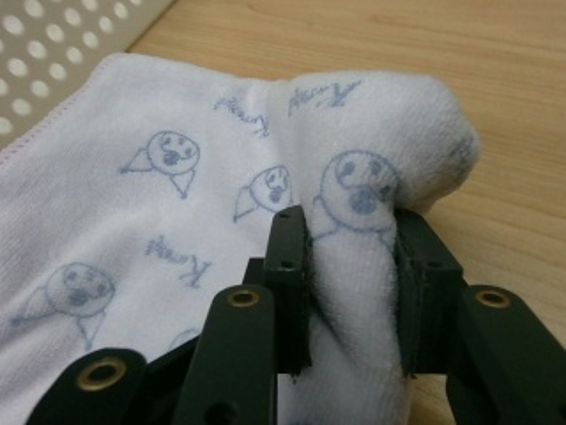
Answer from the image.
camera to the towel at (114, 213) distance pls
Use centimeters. About 13.4 centimeters from the camera.
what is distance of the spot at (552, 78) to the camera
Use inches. 6.1 inches.
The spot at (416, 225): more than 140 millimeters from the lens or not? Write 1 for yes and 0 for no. 0
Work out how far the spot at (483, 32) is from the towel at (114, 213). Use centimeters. It's about 18.5 centimeters.
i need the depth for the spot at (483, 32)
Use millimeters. Around 181 millimeters.
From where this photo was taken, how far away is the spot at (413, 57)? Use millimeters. I'd say 187 millimeters.
